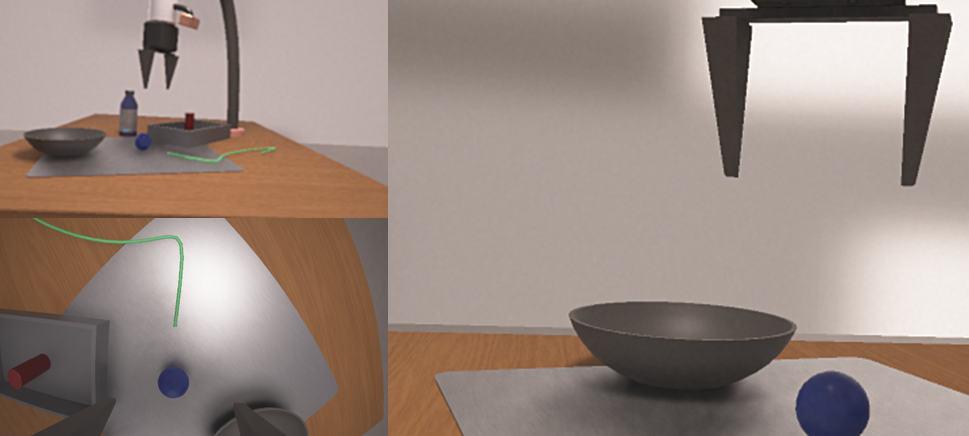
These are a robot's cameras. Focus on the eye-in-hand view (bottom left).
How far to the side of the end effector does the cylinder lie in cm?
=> 21.8 cm left
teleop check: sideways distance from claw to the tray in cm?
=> 19.0 cm left
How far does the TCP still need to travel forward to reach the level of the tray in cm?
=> 14.9 cm
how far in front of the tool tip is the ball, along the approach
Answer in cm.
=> 11.2 cm
